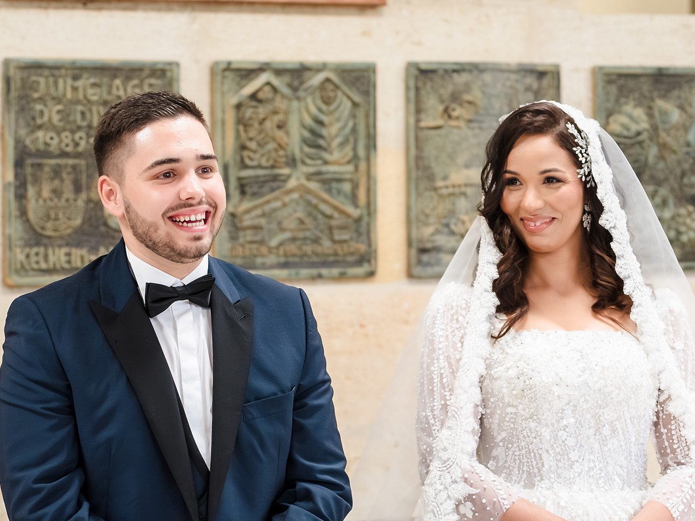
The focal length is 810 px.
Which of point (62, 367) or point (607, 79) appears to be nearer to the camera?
point (62, 367)

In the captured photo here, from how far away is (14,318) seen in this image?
204cm

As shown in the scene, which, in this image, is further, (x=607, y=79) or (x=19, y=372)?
(x=607, y=79)

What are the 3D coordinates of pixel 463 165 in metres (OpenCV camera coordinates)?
(0.58, -0.47, 4.07)

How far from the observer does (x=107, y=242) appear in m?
3.84

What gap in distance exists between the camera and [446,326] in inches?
100

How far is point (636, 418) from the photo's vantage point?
2464 mm

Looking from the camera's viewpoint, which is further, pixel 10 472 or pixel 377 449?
pixel 377 449

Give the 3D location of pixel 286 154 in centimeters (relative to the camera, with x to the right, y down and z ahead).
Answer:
(-30, -51, 394)

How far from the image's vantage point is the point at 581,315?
2.60m

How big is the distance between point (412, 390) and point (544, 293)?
21.7 inches

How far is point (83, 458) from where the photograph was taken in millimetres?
1986

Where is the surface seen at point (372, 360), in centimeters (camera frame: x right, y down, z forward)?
(12, 50, 407)

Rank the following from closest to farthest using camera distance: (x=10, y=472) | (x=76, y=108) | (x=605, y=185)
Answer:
(x=10, y=472) → (x=605, y=185) → (x=76, y=108)

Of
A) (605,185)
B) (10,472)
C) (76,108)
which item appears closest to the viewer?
(10,472)

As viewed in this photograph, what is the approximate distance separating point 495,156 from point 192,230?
42.0 inches

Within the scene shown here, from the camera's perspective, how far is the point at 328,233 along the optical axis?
157 inches

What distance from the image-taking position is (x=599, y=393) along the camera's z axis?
2.42m

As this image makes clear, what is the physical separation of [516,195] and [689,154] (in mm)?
2143

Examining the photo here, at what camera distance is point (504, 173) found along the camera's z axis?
8.45 feet

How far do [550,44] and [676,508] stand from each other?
8.53 ft

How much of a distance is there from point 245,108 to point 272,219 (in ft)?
1.79

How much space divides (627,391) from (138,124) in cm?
159
